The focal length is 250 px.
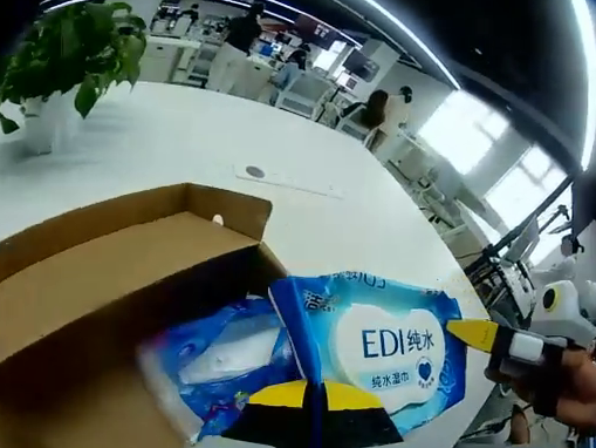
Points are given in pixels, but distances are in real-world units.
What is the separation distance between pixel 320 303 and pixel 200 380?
0.365 feet

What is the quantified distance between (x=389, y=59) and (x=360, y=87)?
2.468 meters

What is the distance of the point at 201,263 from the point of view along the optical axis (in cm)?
18.1

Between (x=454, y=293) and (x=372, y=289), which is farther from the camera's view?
(x=454, y=293)

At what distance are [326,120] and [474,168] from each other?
2893 millimetres

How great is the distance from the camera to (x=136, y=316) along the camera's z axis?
0.155 m

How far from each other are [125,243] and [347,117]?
2.893m

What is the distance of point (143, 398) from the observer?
143 mm

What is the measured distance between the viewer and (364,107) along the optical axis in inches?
100.51

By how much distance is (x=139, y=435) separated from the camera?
0.377ft

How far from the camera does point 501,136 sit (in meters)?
3.138

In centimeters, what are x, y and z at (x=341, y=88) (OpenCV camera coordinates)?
(56.7, -196.5, 312.5)

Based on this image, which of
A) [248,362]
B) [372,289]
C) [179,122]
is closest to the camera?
[372,289]

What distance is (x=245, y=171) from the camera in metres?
0.482

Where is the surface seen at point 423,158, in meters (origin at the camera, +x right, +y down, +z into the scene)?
(2.081, -1.184, 3.729)

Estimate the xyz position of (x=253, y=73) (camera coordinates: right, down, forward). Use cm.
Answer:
(-52.2, -172.3, 239.3)

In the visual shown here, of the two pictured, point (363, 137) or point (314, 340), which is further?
point (363, 137)

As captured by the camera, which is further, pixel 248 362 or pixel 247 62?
pixel 247 62

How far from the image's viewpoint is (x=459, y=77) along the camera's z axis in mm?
3501

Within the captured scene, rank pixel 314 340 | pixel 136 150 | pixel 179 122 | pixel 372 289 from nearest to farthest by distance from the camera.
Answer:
pixel 314 340 → pixel 372 289 → pixel 136 150 → pixel 179 122

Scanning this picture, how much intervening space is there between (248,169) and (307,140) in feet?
1.242

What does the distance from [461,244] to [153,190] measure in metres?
2.336

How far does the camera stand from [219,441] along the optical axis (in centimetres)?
4.8
